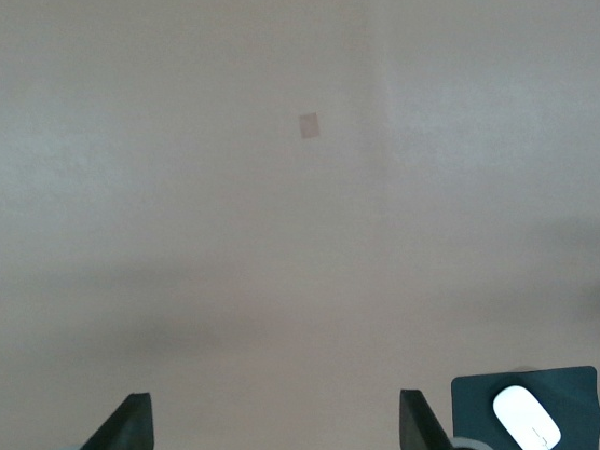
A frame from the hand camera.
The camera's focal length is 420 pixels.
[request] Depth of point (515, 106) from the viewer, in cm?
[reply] 53.9 centimeters
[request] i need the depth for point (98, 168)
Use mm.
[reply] 545 millimeters
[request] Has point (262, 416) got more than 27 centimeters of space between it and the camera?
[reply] yes
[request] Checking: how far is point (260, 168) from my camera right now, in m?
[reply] 0.546 meters
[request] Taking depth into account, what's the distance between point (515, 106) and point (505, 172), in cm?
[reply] 8.4 centimeters
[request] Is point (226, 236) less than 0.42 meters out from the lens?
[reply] no
